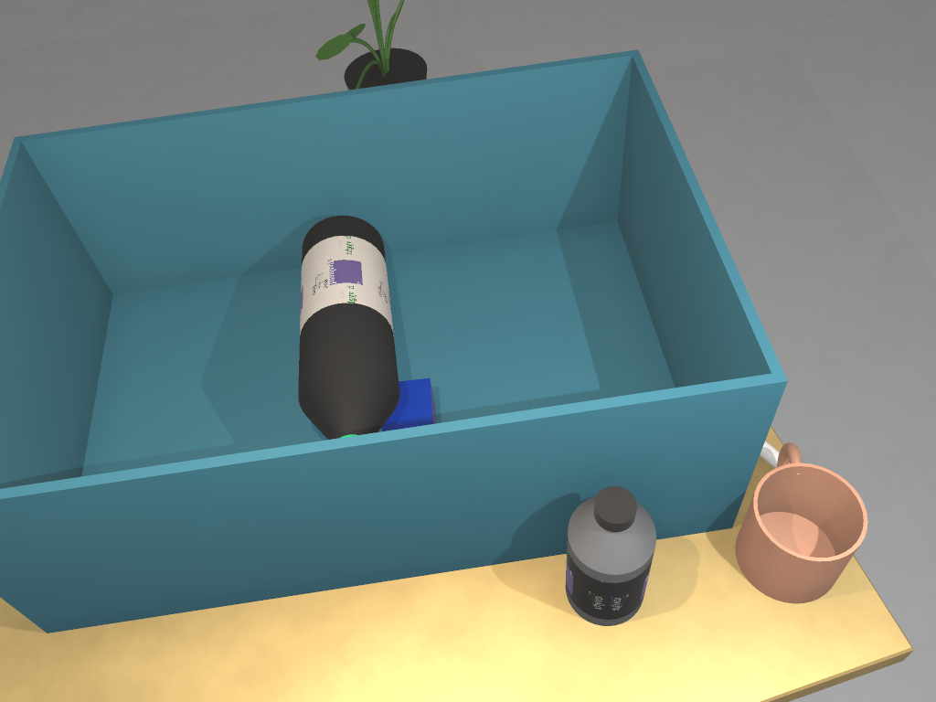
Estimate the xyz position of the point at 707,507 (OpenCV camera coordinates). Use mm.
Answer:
(199, 130, 711)

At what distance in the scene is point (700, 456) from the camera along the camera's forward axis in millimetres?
642

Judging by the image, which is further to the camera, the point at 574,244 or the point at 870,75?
the point at 870,75

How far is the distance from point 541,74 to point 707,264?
10.54 inches

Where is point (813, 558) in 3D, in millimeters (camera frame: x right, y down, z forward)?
(259, 156, 641)

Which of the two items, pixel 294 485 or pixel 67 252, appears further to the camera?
pixel 67 252

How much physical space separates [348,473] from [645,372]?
0.373 meters

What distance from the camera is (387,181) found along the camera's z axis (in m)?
0.899

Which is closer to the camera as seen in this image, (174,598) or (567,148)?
(174,598)

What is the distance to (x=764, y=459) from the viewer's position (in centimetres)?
78.3

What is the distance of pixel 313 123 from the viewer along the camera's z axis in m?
0.832

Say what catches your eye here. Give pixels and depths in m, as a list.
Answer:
- mug [803, 526]: 0.741 m

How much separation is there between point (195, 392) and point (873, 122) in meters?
2.016

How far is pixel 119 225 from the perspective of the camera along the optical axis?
0.899 metres

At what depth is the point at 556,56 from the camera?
252.9cm

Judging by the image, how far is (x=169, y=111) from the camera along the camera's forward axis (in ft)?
8.207

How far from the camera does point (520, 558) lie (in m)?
0.742

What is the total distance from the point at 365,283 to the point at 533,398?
7.85 inches
